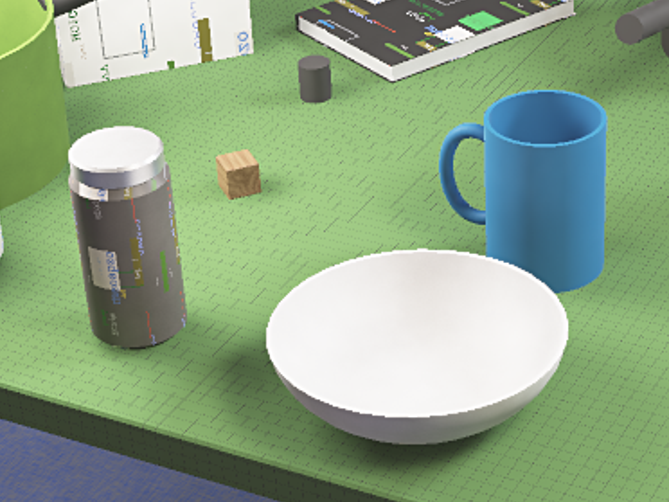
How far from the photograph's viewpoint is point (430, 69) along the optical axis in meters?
1.577

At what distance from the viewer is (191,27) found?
159.2 centimetres

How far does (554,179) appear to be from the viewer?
1.235 meters

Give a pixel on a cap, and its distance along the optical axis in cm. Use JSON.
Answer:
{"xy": [315, 80], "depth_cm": 152.5}

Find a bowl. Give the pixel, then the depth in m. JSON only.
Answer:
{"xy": [418, 344], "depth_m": 1.228}

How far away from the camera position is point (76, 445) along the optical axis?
2.302 meters

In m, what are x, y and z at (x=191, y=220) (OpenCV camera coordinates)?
(-0.102, -0.022, 1.390)

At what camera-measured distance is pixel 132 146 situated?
1204mm

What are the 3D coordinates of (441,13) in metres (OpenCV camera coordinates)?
(0.090, -0.199, 1.630)

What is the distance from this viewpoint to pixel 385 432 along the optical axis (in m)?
1.100

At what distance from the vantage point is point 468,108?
1514 mm

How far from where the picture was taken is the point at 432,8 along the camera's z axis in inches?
64.59
